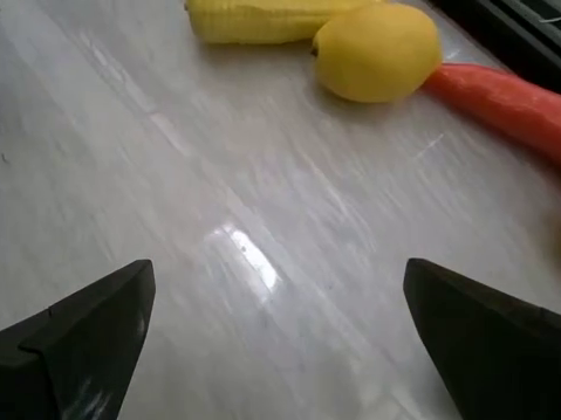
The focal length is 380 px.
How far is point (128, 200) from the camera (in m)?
0.21
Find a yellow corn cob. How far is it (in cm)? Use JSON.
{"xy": [228, 21], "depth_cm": 22.2}
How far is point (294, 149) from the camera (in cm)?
23.1
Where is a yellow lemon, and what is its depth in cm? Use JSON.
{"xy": [376, 45], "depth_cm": 19.5}
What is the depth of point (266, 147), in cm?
23.1
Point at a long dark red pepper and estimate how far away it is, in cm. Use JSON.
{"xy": [559, 124], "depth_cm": 21.2}
